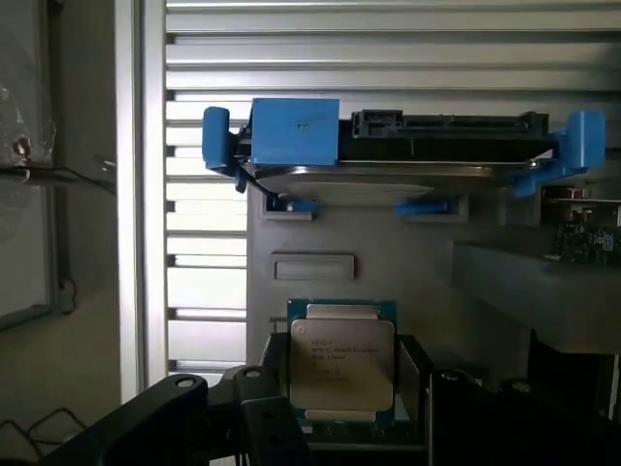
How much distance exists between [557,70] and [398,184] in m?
0.200

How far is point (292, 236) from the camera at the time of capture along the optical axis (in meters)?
0.269

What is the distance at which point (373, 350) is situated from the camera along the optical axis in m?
0.136

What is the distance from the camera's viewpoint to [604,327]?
127 millimetres

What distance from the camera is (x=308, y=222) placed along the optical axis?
0.880ft

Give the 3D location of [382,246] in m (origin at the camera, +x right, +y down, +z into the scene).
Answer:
(0.051, 0.006, 0.266)

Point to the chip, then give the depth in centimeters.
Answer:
[341, 364], 13.6 centimeters

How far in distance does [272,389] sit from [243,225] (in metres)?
0.193

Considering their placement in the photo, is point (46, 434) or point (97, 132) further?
point (46, 434)

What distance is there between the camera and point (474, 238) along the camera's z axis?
0.862 feet

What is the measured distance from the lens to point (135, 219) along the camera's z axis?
0.920ft

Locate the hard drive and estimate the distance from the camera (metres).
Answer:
(388, 165), 0.120 metres

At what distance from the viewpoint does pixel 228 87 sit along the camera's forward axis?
275 millimetres

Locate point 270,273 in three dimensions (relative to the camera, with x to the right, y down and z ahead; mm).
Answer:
(-27, 24, 262)

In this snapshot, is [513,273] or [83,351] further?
[83,351]

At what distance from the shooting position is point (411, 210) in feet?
0.838

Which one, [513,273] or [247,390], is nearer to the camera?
[247,390]

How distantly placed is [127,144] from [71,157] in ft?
3.341

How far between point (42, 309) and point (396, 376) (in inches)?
47.31
